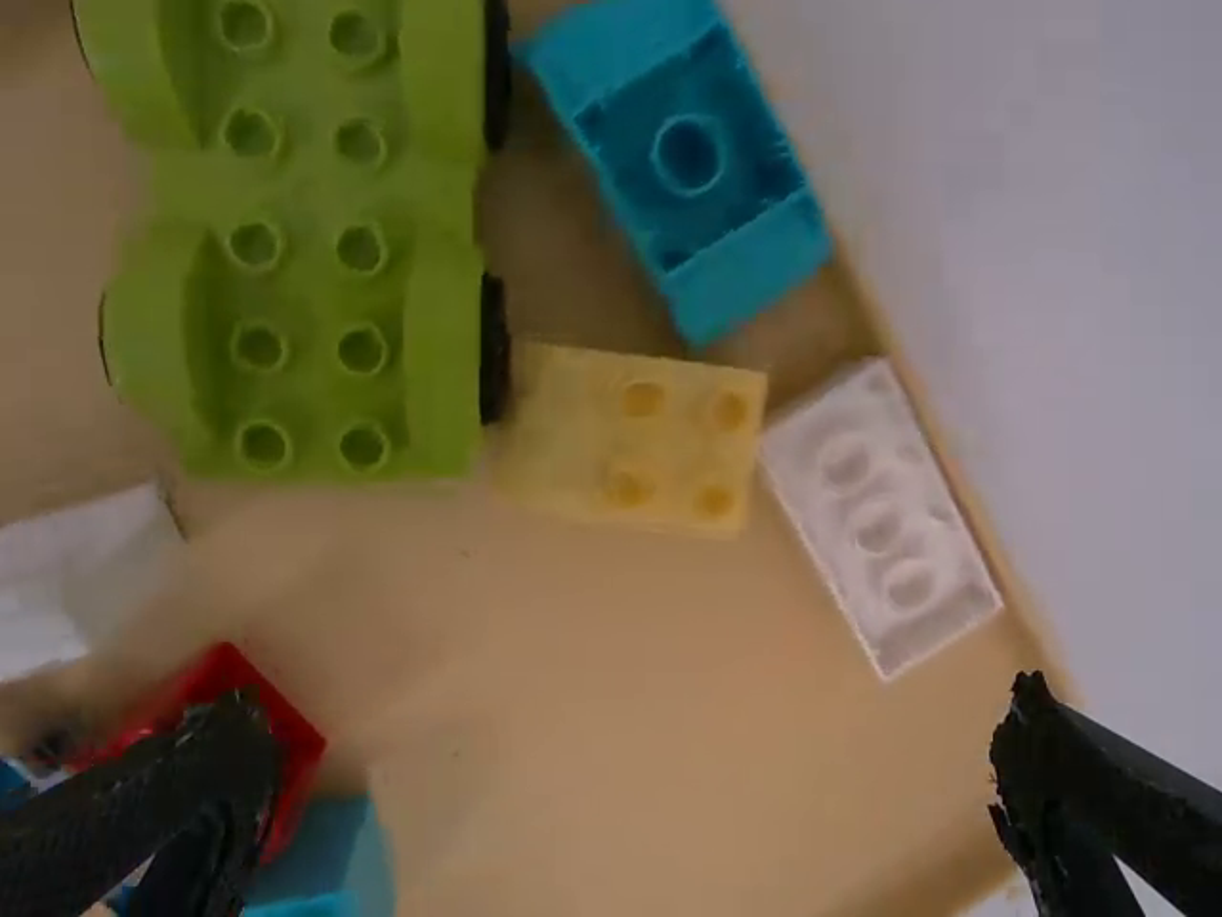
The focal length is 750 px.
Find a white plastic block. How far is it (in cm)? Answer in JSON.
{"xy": [881, 518], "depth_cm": 15.6}
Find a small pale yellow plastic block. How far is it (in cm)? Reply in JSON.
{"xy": [632, 442], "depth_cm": 13.5}
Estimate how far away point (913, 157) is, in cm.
15.5
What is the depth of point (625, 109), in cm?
12.3
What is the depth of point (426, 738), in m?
0.17
